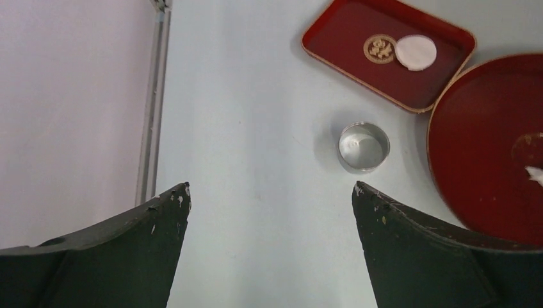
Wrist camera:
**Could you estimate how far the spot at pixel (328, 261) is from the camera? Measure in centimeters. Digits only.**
37.4

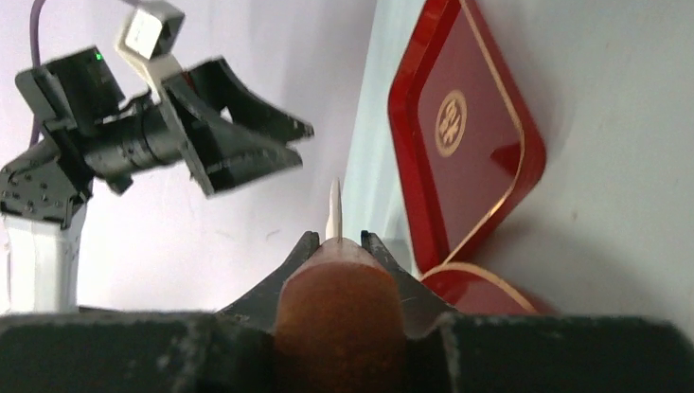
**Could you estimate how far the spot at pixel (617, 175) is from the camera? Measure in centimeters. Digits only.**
19.0

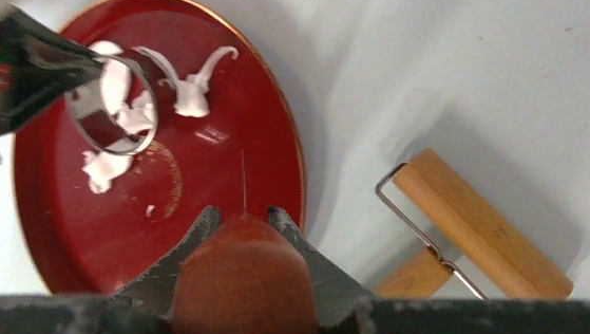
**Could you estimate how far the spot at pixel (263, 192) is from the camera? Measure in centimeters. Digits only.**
33.3

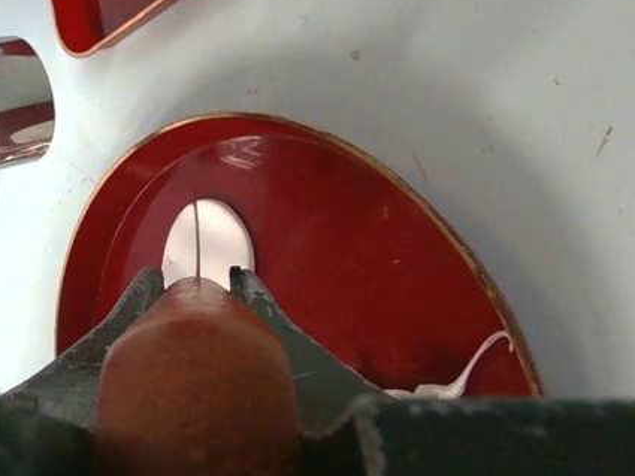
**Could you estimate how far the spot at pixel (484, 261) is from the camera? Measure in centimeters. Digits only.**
26.3

